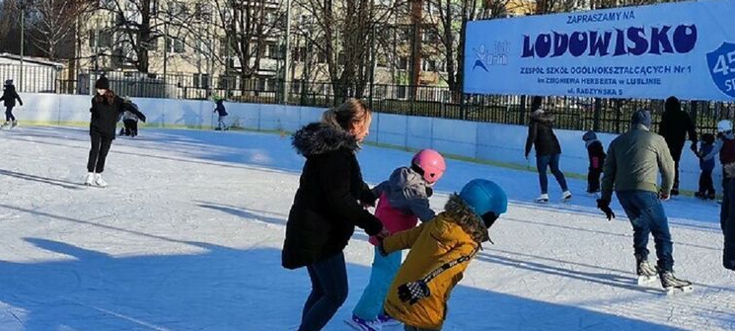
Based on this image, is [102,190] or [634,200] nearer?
[634,200]

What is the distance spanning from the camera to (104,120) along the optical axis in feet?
39.1

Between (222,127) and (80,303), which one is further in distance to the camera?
(222,127)

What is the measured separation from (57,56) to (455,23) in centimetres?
2328

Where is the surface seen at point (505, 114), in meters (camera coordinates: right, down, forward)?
(3.15, -1.17, 19.06)

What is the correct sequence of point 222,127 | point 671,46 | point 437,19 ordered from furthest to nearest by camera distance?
1. point 437,19
2. point 222,127
3. point 671,46

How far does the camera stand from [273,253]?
791 cm

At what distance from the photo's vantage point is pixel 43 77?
28165mm

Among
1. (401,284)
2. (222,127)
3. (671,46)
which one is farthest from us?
(222,127)

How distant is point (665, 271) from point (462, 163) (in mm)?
11875

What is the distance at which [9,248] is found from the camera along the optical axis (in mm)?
7687

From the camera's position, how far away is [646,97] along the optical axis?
15.9 m

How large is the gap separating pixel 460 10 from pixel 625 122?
31535 millimetres

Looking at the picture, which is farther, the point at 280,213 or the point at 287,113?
the point at 287,113

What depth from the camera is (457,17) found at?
45.9 meters

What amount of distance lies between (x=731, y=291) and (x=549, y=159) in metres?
5.55

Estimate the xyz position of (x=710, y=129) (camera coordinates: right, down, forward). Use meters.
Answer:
(5.90, -0.61, 14.35)

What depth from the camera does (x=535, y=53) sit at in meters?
18.5

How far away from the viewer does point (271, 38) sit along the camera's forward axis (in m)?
46.0

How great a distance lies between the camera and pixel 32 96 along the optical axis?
87.7ft

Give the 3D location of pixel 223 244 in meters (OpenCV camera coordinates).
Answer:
(-1.42, 0.77, 8.26)

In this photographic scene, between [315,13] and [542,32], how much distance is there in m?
19.7

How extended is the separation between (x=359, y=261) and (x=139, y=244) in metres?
2.18
